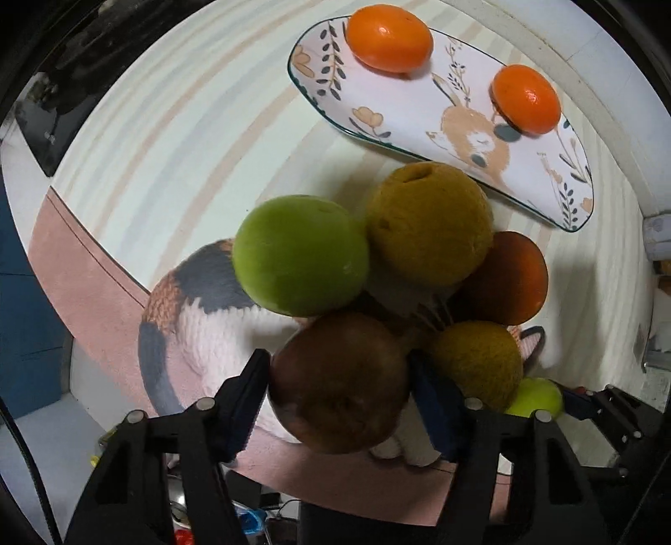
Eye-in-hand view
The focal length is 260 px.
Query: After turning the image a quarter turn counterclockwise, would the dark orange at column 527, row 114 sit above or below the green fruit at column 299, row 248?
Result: Above.
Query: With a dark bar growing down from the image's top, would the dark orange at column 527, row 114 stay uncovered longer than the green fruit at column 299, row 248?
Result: No.
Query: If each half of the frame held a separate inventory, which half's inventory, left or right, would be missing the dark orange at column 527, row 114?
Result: Left.
